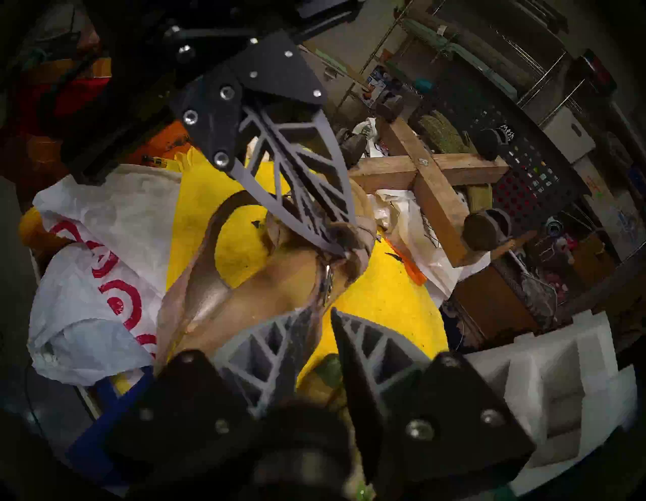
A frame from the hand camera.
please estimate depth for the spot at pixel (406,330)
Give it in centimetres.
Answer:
It's roughly 26.6 centimetres from the lens.
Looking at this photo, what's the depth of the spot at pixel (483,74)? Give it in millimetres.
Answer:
Close to 522 millimetres.
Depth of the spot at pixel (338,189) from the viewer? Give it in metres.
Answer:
Its depth is about 0.126 metres.
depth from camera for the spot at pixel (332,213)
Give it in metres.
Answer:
I'd estimate 0.134 metres.
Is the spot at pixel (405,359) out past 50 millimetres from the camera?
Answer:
Yes
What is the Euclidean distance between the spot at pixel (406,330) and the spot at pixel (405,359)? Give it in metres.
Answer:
My estimate is 0.211 metres.
